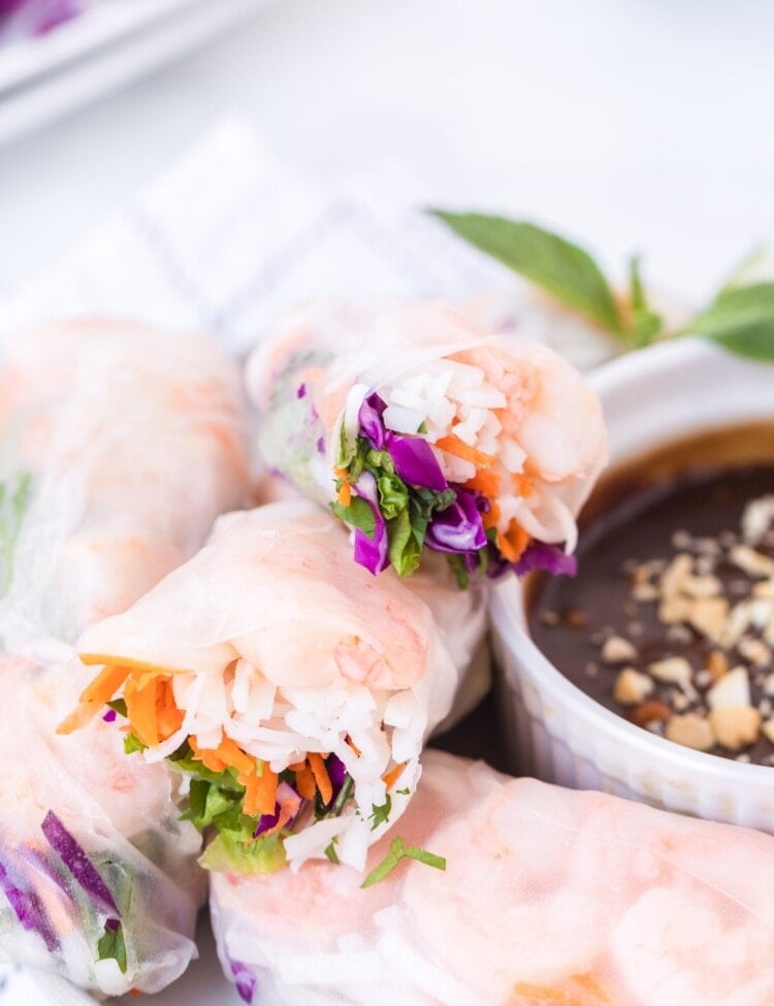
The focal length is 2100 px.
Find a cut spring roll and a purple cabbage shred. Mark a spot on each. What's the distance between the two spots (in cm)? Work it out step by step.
Cut spring roll: at (287, 686), depth ≈ 25.2 cm
Purple cabbage shred: at (77, 862), depth ≈ 26.7 cm
Gap across the image ≈ 3.6 cm
Depth gap = 26.7 − 25.2 = 1.5 cm
Total distance = √(gap across the image² + depth gap²) = √(3.6² + 1.5²) = 3.9 cm
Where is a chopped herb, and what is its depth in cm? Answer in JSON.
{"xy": [399, 855], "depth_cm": 26.7}
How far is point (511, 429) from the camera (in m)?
0.266
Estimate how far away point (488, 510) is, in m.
0.269
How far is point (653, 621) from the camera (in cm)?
31.5
